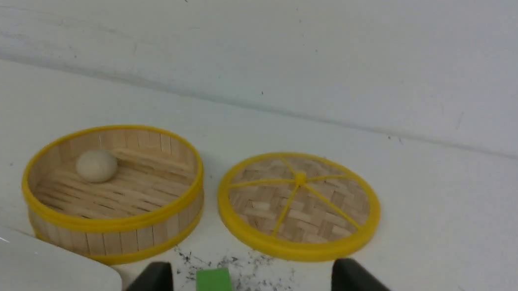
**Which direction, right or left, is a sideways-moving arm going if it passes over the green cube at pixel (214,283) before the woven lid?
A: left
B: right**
B

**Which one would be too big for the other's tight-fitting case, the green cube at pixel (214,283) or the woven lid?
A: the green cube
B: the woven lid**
B

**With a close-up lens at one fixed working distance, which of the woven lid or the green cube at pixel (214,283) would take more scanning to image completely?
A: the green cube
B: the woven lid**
B

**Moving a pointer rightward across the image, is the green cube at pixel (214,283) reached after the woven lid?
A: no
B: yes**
A

